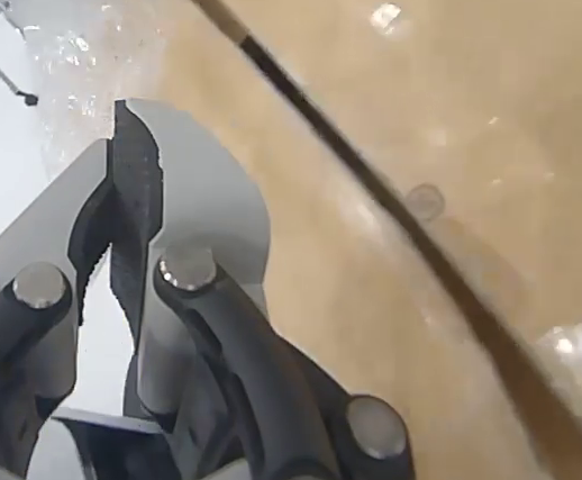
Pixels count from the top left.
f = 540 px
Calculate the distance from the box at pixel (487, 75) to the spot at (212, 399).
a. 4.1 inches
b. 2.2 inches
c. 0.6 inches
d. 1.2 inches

a. 4.1 inches

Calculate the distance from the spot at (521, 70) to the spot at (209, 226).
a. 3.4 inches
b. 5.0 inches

a. 3.4 inches

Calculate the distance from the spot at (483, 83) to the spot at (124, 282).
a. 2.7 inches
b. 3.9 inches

b. 3.9 inches

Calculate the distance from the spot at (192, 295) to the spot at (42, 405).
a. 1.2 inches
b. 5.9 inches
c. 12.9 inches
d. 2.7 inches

a. 1.2 inches

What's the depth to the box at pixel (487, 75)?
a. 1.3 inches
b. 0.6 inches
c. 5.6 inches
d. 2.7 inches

c. 5.6 inches

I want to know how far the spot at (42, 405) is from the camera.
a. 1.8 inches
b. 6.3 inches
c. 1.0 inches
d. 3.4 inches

d. 3.4 inches

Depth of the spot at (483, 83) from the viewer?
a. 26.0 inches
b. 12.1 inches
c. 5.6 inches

c. 5.6 inches

